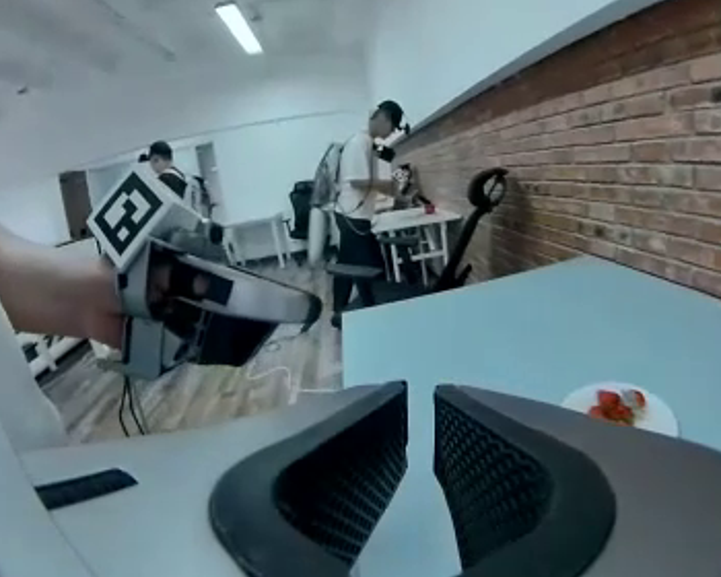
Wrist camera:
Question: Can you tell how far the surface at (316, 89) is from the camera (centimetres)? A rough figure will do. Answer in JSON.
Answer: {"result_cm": 350}

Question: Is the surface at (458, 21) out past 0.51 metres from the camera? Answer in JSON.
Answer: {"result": true}

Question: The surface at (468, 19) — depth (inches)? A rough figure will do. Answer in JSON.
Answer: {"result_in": 35}

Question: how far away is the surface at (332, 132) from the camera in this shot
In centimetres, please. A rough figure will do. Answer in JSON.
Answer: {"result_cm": 367}

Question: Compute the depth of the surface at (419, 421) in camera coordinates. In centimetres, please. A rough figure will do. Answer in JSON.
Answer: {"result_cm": 43}

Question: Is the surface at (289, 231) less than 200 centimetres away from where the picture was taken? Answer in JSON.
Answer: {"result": false}

